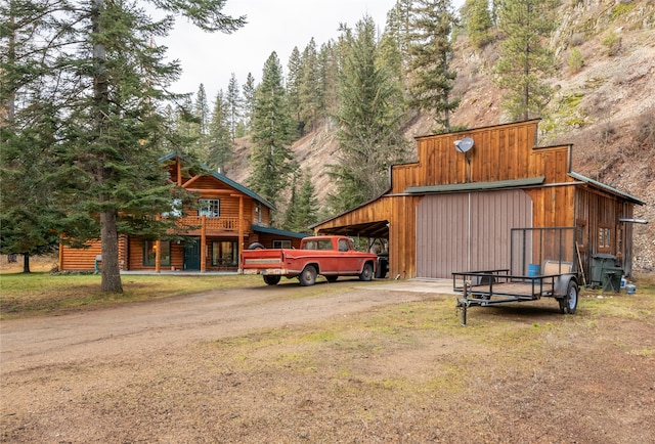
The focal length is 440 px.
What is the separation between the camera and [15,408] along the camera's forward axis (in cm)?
439

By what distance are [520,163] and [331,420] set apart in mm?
14957

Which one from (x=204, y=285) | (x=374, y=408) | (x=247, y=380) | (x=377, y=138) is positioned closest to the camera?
(x=374, y=408)

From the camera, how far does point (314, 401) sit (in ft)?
14.7

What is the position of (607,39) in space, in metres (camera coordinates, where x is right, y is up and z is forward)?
(28.19, 18.40, 44.50)

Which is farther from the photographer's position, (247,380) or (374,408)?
(247,380)

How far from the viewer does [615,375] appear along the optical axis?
17.6 feet

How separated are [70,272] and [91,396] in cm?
2635

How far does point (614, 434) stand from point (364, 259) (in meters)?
15.2

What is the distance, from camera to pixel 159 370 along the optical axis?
563 cm

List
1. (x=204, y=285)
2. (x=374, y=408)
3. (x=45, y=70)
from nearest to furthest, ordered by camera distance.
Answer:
(x=374, y=408) < (x=45, y=70) < (x=204, y=285)

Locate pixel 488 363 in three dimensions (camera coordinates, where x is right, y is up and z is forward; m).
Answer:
(2.12, -1.87, 5.82)

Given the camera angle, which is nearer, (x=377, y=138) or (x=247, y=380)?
(x=247, y=380)

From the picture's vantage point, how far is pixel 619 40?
1746 inches

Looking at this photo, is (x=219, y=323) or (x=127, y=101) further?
(x=127, y=101)

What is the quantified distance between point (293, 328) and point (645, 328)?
6610mm

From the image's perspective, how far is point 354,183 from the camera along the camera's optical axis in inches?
1230

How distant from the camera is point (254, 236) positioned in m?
32.0

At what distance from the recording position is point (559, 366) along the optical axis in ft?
18.7

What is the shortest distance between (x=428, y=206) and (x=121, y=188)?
11.7m

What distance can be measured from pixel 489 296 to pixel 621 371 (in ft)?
11.5

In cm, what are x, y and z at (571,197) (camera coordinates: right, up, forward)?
(833, 82, 1509)

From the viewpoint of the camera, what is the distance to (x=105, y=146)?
12867 mm
